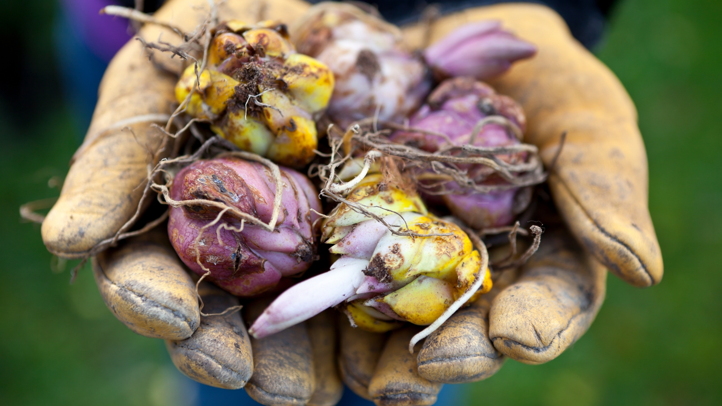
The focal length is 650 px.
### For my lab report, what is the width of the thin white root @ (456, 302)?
3mm

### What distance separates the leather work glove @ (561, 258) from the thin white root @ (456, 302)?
73mm

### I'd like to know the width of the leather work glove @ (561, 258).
142mm

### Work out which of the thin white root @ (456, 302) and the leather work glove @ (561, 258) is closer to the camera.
the thin white root

